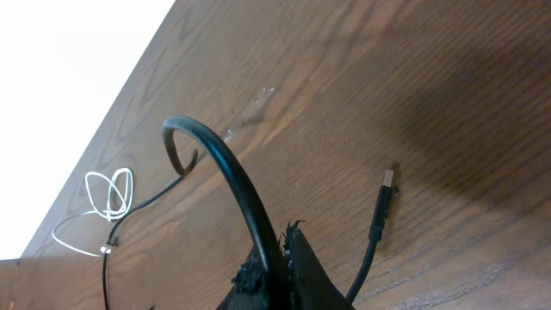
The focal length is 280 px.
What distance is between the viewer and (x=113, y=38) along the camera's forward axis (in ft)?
1.56

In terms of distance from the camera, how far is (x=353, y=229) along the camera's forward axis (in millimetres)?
198

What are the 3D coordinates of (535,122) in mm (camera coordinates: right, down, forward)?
(137, -16, 144)

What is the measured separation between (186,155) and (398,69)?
264mm

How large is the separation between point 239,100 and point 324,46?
109 millimetres

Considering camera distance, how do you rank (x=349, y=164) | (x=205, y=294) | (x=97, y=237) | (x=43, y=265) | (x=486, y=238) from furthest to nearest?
(x=43, y=265)
(x=97, y=237)
(x=205, y=294)
(x=349, y=164)
(x=486, y=238)

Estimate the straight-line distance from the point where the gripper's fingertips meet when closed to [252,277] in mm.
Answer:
30

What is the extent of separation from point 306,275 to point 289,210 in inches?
6.86

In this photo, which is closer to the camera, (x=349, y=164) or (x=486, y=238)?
(x=486, y=238)

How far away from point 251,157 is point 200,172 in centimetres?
8.6

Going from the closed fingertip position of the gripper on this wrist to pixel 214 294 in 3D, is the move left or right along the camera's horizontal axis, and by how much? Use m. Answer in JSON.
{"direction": "left", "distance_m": 0.058}

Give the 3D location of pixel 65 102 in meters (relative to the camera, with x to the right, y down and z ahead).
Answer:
(-0.405, -0.101, 0.539)

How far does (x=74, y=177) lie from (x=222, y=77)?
21.84 inches

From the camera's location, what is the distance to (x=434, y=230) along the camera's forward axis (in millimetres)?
166

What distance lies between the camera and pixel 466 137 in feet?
0.54

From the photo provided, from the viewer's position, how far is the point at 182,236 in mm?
333

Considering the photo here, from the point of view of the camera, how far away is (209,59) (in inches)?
14.21

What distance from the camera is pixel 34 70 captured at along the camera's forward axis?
0.47m

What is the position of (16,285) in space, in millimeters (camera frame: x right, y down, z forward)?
(-804, 413, 871)

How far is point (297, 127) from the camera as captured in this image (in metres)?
0.25

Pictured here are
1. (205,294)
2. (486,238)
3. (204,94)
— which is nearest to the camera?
(486,238)

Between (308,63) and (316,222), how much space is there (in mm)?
139

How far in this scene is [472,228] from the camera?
154 mm

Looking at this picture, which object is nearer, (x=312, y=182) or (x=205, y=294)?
(x=312, y=182)

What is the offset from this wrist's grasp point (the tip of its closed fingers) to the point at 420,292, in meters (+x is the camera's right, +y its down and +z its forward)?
(0.088, 0.048, 0.070)

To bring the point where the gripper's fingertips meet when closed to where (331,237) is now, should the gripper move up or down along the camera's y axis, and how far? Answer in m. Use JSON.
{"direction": "down", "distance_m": 0.027}
